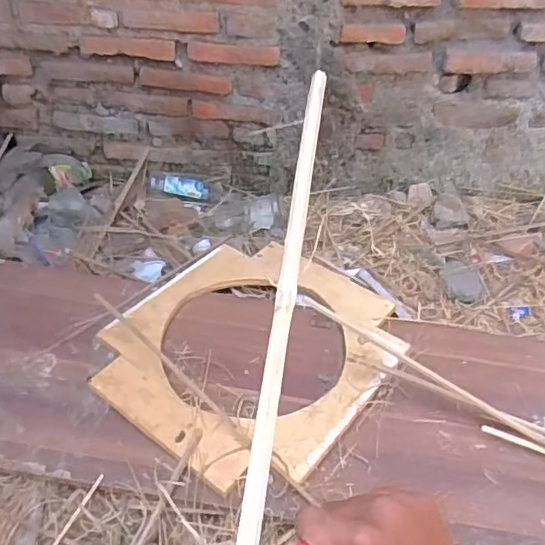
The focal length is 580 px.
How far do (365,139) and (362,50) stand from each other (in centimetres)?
21.0

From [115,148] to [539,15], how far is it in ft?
3.31

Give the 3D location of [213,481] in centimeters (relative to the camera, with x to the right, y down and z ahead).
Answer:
(-8.5, 30.1, 83.4)

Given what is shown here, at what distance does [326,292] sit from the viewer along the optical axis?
3.762 feet

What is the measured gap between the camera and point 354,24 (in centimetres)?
124.2

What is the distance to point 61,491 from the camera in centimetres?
87.4

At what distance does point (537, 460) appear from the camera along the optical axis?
34.65 inches

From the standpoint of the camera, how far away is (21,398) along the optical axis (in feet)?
3.13

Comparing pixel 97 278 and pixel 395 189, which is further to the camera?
pixel 395 189

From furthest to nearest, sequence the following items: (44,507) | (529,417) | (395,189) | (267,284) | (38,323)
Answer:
(395,189), (267,284), (38,323), (529,417), (44,507)

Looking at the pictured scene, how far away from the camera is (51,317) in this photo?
42.46 inches

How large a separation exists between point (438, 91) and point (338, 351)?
69.6 centimetres

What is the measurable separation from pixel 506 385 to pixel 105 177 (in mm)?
1049

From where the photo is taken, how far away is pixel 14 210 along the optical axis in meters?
1.28

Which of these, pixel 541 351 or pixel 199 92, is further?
pixel 199 92

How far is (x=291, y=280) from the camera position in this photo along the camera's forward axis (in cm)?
43.3

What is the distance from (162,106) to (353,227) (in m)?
0.53

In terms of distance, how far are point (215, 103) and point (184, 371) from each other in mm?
668

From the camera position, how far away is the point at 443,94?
1.36 m

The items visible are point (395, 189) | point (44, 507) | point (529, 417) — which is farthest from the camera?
point (395, 189)

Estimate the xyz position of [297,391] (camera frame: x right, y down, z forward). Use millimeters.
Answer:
(43, 208, 1015)

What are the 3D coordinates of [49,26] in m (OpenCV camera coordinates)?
(-0.488, -0.538, 1.273)

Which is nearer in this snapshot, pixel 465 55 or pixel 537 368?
pixel 537 368
